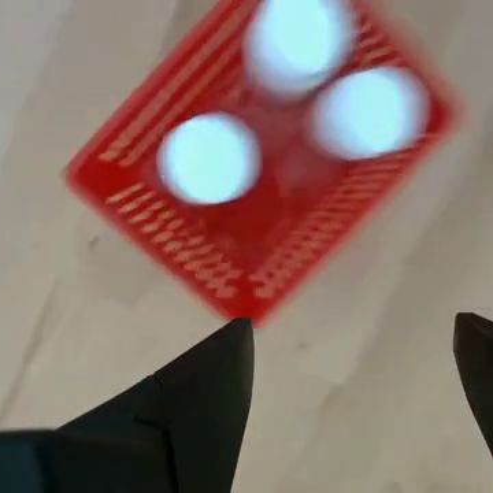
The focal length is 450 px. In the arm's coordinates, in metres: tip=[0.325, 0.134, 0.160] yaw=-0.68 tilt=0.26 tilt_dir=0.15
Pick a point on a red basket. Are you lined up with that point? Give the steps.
Red basket: at (241, 247)
Spot straight below the gripper: (282, 241)
Error right in the picture ≈ -0.025 m
Error up in the picture ≈ -0.003 m
Picture right, in the arm's axes = (cos(yaw), sin(yaw)) = (cos(-0.68), sin(-0.68)) = (0.778, -0.629)
Picture up, in the arm's axes = (-sin(yaw), cos(yaw)) = (0.629, 0.778)
Move = error right · picture right + error up · picture up = -0.025 · (0.778, -0.629) + (-0.003) · (0.629, 0.778) = (-0.021, 0.013) m
Target = tip + move = (0.325, 0.134) + (-0.021, 0.013) = (0.304, 0.147) m
Distance to move = √((-0.021)² + 0.013²) = 0.025 m
Lined up (within 0.02 m)? 0.025 ≥ 0.02, so no
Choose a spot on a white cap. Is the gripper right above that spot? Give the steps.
White cap: at (207, 152)
Spot straight below the gripper: (282, 241)
Error right in the picture ≈ -0.039 m
Error up in the picture ≈ 0.048 m
Picture right, in the arm's axes = (cos(yaw), sin(yaw)) = (cos(-0.68), sin(-0.68)) = (0.778, -0.629)
Picture up, in the arm's axes = (-sin(yaw), cos(yaw)) = (0.629, 0.778)
Move = error right · picture right + error up · picture up = -0.039 · (0.778, -0.629) + 0.048 · (0.629, 0.778) = (0.000, 0.062) m
Target = tip + move = (0.325, 0.134) + (0.000, 0.062) = (0.325, 0.196) m
Distance to move = √(0.000² + 0.062²) = 0.062 m
Lined up (within 0.02 m)? 0.062 ≥ 0.02, so no
